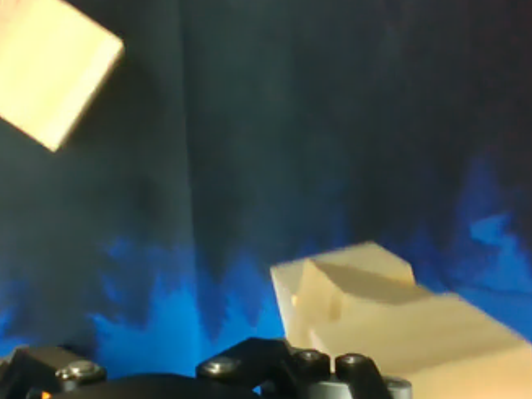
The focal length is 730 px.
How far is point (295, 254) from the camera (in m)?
0.42
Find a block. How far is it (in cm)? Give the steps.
Position in the image: (31, 70)
Opposite edges: (0, 116), (72, 7)
Apparent size = √((72 - 0)² + (116 - 7)²) = 131 px
True size ≈ 6.1 cm
Depth = focal length · true size / apparent size = 730 · 6.1 / 131 = 34.0 cm
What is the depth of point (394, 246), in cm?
41.9
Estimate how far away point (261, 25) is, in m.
0.41
